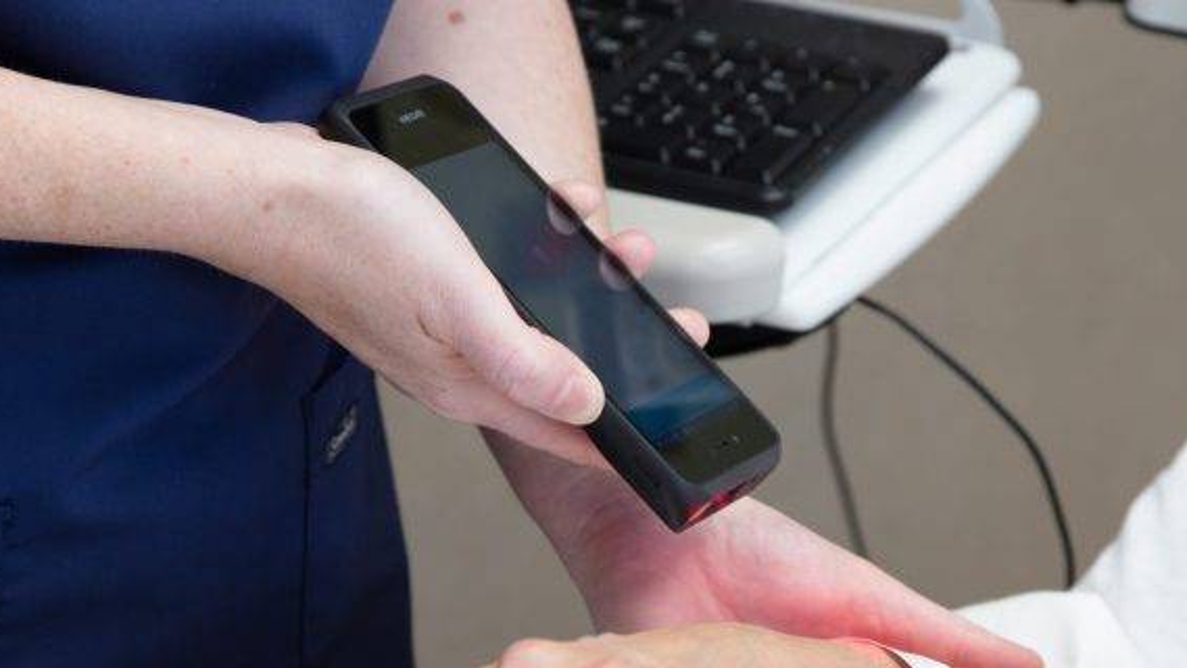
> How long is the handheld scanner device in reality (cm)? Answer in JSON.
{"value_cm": 15.6}
